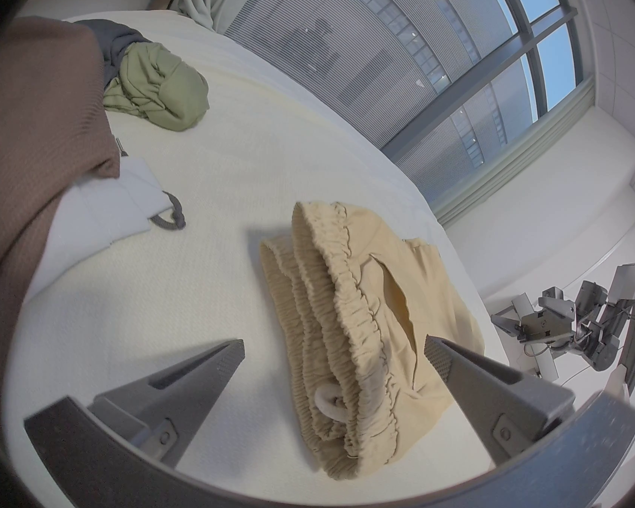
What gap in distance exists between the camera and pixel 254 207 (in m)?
0.16

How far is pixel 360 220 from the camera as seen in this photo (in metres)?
0.14

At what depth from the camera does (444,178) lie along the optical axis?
4.795ft

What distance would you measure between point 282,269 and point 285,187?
0.12 m

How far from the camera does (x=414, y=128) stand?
1.10 meters

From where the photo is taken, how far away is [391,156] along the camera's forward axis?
122.2cm

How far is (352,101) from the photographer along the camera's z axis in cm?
99.4

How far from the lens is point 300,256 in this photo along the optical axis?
106 mm

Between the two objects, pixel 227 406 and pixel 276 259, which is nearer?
pixel 227 406

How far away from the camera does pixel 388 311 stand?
119 millimetres

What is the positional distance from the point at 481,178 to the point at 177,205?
2.00m

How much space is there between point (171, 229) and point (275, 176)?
4.87 inches

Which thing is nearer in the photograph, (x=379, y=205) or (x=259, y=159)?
(x=259, y=159)

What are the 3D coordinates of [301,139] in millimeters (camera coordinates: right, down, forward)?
(-29, -192, 296)

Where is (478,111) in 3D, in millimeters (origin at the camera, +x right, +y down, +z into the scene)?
(1197, -1065, 934)

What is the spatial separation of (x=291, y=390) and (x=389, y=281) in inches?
4.15

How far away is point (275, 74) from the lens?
0.52 m

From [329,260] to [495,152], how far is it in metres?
2.15

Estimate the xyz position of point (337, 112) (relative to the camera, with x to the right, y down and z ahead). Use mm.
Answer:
(120, -902, 1054)

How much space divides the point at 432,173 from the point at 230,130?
5.629 ft

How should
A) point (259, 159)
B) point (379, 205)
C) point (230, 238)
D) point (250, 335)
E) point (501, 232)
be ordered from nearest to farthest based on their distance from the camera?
point (250, 335) → point (230, 238) → point (259, 159) → point (379, 205) → point (501, 232)

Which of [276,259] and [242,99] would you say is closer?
[276,259]

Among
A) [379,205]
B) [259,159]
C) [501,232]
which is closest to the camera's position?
[259,159]
